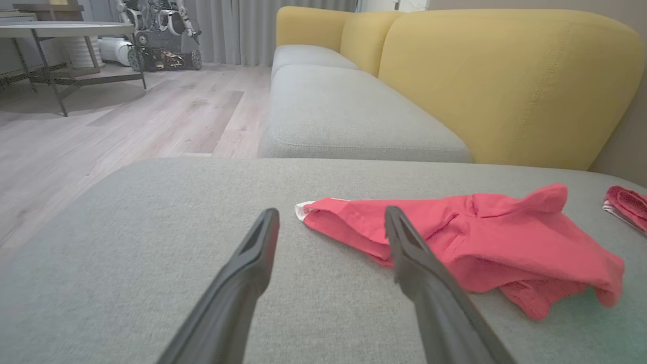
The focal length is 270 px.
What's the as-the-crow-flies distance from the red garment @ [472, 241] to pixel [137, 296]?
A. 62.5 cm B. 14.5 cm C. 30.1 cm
C

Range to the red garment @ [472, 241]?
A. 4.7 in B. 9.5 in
B

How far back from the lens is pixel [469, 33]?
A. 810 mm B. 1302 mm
A

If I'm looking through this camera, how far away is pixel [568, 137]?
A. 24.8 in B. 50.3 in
A

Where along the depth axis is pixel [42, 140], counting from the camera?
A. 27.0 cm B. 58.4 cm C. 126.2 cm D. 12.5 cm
C

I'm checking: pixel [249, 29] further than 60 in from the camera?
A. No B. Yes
B

